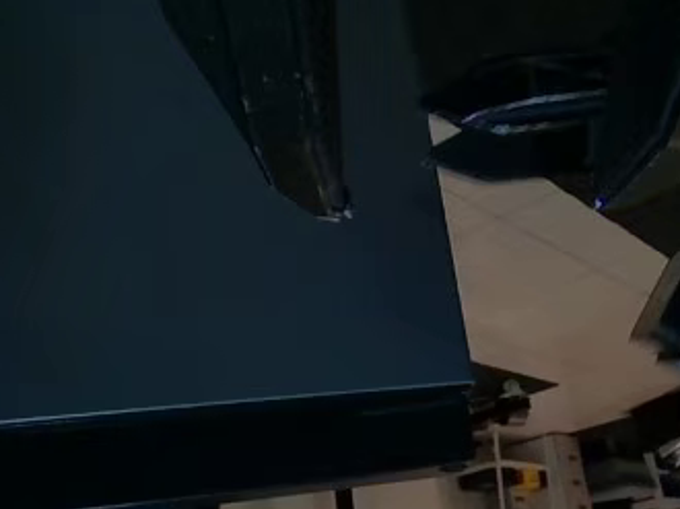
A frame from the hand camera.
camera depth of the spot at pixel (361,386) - 34.6 centimeters
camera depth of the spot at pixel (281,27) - 7.5 centimeters
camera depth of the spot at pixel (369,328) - 35.7 centimeters
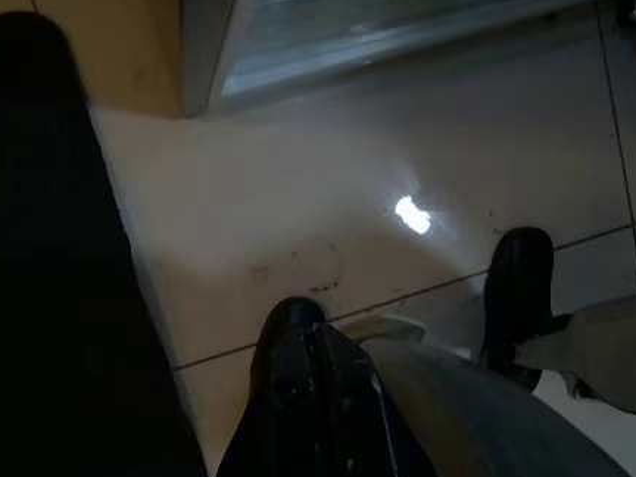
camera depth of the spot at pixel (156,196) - 60.6 centimeters
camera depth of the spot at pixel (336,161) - 64.4 centimeters
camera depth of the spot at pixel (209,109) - 61.2 centimeters
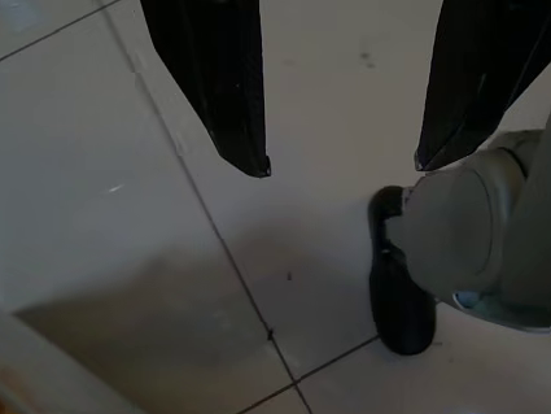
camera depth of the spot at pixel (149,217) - 64.4 centimeters
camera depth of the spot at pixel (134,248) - 63.7 centimeters
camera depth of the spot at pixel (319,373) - 59.1 centimeters
